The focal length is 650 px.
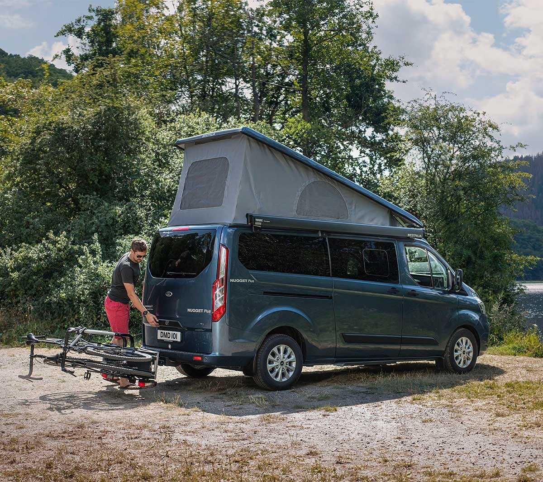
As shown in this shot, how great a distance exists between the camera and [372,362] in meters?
9.14

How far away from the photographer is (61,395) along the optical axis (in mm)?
7840

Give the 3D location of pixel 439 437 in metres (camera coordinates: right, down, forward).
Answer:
(1.49, 1.75, 5.79)

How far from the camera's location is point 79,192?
17359 millimetres

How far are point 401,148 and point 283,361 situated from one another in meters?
18.8

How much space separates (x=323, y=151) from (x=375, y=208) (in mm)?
21393

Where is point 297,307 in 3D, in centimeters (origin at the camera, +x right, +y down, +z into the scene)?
(32, 84, 823)

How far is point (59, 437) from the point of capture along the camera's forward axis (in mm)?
5684

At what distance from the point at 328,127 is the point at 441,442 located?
93.9 feet

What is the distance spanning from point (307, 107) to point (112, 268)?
2257cm

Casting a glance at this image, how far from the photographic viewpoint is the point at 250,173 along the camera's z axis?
332 inches

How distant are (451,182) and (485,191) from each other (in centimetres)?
137

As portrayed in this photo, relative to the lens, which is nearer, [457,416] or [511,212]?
[457,416]

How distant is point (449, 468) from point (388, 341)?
441cm

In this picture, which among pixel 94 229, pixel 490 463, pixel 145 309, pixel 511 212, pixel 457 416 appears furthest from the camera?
pixel 511 212

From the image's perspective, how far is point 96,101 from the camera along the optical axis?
18328mm

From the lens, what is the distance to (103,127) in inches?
674

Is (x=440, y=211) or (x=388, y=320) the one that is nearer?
(x=388, y=320)

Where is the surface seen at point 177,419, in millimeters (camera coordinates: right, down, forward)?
(-944, 1791, 6527)

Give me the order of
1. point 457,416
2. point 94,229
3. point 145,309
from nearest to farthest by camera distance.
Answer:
point 457,416 < point 145,309 < point 94,229

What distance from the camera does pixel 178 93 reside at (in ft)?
107

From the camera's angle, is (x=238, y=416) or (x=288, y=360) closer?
(x=238, y=416)

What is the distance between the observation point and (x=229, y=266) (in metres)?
7.66
